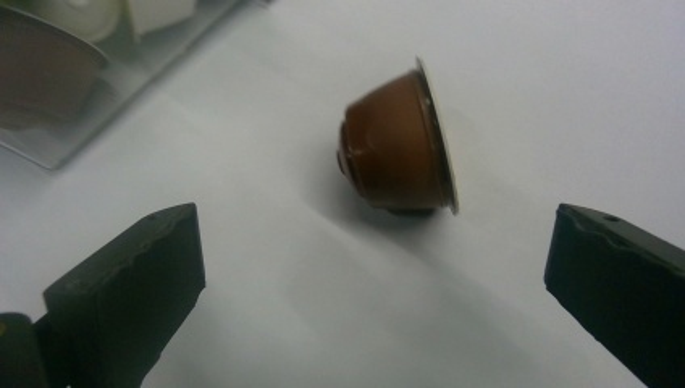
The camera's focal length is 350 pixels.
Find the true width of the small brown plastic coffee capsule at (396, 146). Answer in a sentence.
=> Measured across, the small brown plastic coffee capsule at (396, 146) comes to 3.5cm.
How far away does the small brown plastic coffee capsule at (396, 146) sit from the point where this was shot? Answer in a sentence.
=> The small brown plastic coffee capsule at (396, 146) lies at roughly 10.4cm from the camera.
